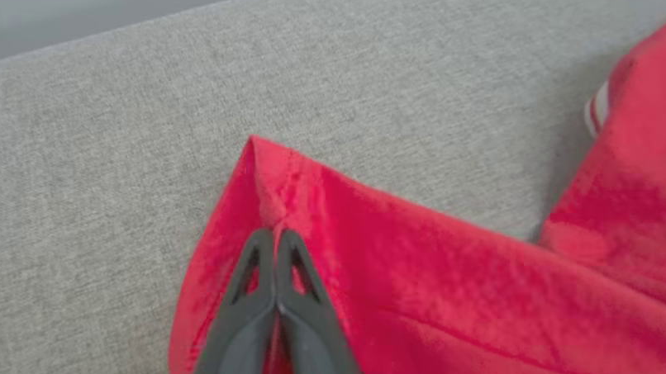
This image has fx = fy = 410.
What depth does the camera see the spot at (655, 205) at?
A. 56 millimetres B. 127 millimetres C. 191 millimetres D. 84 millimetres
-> B
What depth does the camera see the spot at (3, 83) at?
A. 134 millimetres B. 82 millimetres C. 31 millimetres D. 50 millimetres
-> A
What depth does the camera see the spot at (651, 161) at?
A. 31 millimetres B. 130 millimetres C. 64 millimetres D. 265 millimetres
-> B
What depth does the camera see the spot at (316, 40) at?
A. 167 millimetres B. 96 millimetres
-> A
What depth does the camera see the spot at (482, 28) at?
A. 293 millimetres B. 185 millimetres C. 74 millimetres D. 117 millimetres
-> B
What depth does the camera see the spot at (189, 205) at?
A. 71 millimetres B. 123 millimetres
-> B
